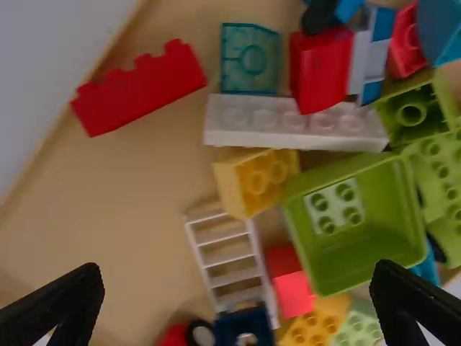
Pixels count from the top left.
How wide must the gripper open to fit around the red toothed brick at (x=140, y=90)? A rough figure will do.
The breadth of the red toothed brick at (x=140, y=90) is about 0.02 m.

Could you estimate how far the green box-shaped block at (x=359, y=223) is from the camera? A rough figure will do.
The green box-shaped block at (x=359, y=223) sits 0.17 m from the camera.

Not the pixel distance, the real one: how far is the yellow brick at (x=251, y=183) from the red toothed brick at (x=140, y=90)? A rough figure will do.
The distance separating the yellow brick at (x=251, y=183) and the red toothed brick at (x=140, y=90) is roughly 0.07 m.

